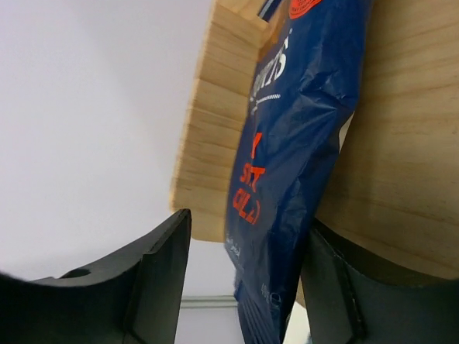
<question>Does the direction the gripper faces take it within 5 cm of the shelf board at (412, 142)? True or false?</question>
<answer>false</answer>
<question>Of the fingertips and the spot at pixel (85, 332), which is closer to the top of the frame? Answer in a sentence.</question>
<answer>The fingertips are closer to the top edge than the spot at pixel (85, 332).</answer>
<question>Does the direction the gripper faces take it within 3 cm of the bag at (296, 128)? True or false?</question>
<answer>false</answer>
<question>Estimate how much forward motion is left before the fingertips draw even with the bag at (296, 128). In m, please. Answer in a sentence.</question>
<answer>Looking down the gripper's axis, the fingertips are behind the bag at (296, 128) by 0.016 m.</answer>
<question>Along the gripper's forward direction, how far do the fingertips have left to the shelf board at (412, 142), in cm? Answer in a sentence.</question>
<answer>Ignoring sideways offset, the shelf board at (412, 142) is ahead of the fingertips along the approach axis by 1.0 cm.</answer>
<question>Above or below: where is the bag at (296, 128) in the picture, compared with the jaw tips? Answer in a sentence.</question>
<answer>The bag at (296, 128) appears above the jaw tips in the picture.</answer>
